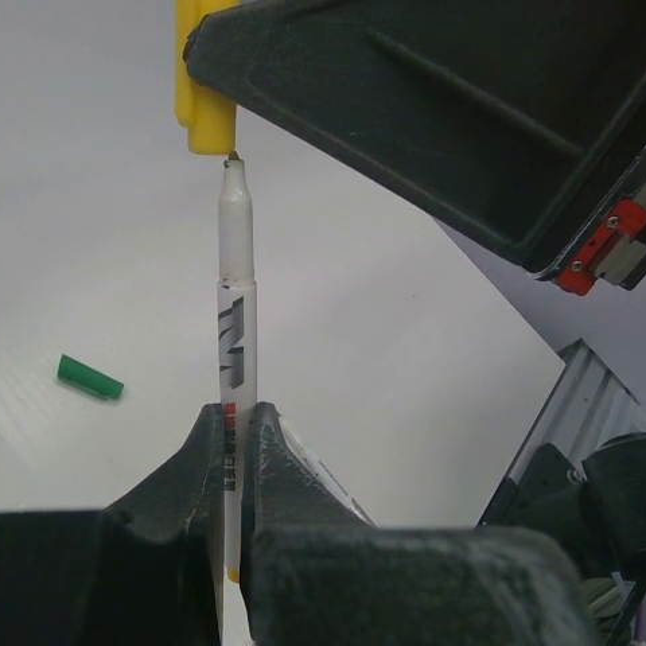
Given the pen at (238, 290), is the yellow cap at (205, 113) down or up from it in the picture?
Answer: Up
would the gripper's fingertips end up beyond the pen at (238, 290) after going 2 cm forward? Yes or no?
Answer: Yes
